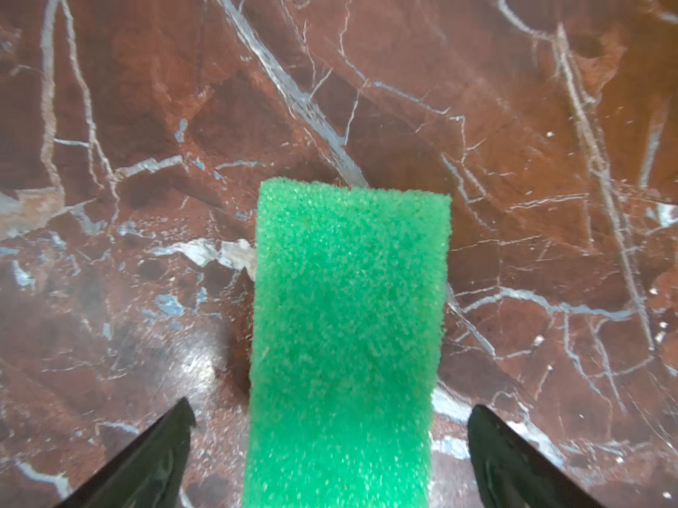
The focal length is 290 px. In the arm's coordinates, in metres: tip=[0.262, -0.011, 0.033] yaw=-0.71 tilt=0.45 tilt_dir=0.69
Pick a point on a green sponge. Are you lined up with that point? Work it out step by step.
Green sponge: at (346, 314)
Where the gripper would land: (324, 413)
Gap right in the image ~ 0.007 m
Gap up in the image ~ 0.033 m
Image right, in the arm's axes = (cos(yaw), sin(yaw)) = (cos(-0.71), sin(-0.71)) = (0.758, -0.652)
Image up, in the arm's axes = (-sin(yaw), cos(yaw)) = (0.652, 0.758)
Move = gap right * image right + gap up * image up = 0.007 * (0.758, -0.652) + 0.033 * (0.652, 0.758) = (0.027, 0.020) m
New position = tip + move = (0.262, -0.011) + (0.027, 0.020) = (0.289, 0.009) m
Length of the move = sqrt(0.027**2 + 0.020**2) = 0.034 m
Lined up (within 0.02 m)? 0.034 >= 0.02, so no
